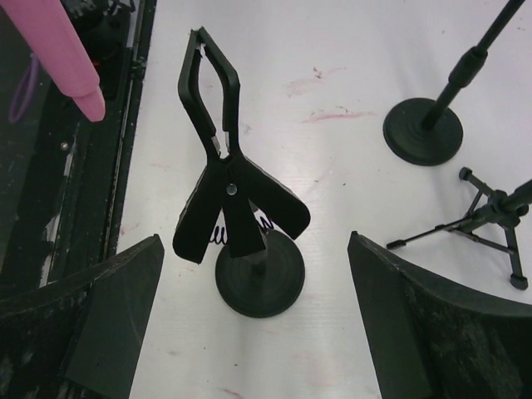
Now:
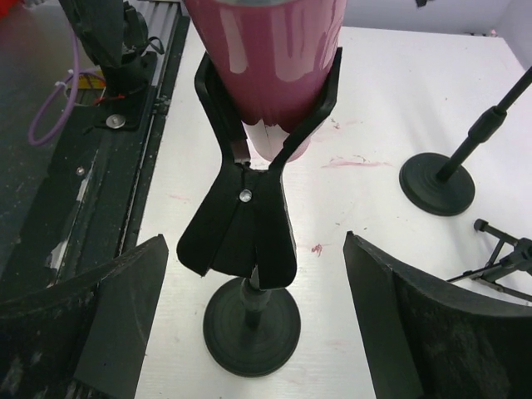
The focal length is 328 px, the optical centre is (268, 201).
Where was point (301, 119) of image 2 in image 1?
moved
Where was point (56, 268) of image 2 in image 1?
[53, 240]
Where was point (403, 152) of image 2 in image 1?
[389, 99]
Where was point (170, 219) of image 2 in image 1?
[153, 188]
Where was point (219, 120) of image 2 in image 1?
moved
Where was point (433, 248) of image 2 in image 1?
[413, 200]
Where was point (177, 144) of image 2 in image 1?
[155, 109]
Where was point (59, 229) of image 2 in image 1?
[51, 204]
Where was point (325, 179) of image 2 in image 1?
[305, 136]
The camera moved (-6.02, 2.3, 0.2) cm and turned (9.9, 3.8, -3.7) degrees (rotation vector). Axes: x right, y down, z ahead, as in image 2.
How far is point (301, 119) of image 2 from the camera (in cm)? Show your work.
Same point in image 1: it moved, so can't triangulate
Depth by eye: about 11.6 cm
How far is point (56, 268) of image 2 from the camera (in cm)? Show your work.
Same point in image 1: (53, 240)
Lens distortion: small
With the camera's turn undone = (53, 240) rotated by (-9.9, -3.8, 3.7) degrees = (8, 287)
Shift in x = 8 - 56 = -48 px
Pixels from centre = 8 - 268 = -260 px
Depth = (focal length * move right - pixels from centre * move ahead) / shift = (328 * (-6.02) - (-260) * 0.2) / (-48) = (-1974.56 - (-52)) / (-48) = -1922.56 / (-48) = 40.1 cm
